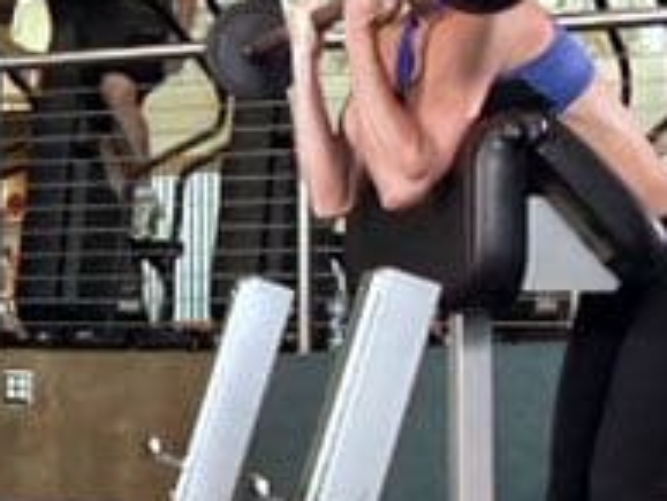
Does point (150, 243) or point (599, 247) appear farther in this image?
point (150, 243)

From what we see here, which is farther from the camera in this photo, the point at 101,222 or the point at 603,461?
the point at 101,222

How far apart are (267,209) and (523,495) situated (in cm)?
127

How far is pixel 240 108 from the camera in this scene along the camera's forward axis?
594cm

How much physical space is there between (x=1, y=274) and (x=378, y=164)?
405 centimetres

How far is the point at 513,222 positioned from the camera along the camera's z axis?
215 cm

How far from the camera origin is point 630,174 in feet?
7.40

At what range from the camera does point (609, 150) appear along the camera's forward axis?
225 cm

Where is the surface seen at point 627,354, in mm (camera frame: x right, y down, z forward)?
(350, 124, 2305)

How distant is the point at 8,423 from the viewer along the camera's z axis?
5934mm

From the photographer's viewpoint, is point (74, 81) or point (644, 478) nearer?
point (644, 478)

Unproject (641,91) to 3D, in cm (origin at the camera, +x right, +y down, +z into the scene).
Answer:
(109, -56, 686)

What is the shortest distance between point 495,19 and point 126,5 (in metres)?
4.25

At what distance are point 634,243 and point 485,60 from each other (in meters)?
0.27

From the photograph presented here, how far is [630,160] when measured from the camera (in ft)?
7.41

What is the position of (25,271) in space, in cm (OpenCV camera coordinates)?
(-99, 7, 621)

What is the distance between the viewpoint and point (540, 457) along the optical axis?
16.7 ft

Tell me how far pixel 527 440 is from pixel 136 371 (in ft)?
4.13

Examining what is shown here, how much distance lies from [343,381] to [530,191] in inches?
12.3

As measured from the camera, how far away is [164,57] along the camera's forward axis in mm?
5650

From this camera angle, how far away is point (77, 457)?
5.81 metres
